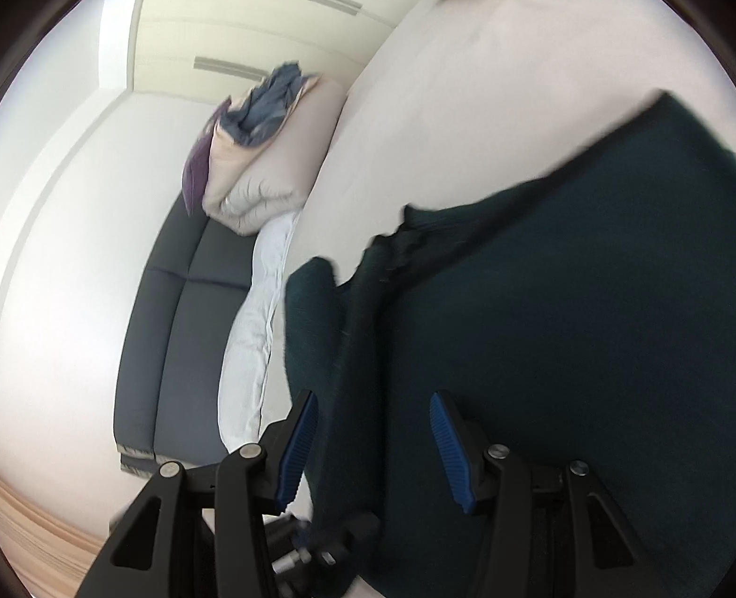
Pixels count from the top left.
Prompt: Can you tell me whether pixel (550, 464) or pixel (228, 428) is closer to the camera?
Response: pixel (550, 464)

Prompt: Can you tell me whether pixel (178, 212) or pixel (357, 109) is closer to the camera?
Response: pixel (357, 109)

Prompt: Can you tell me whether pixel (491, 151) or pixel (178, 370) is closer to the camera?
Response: pixel (491, 151)

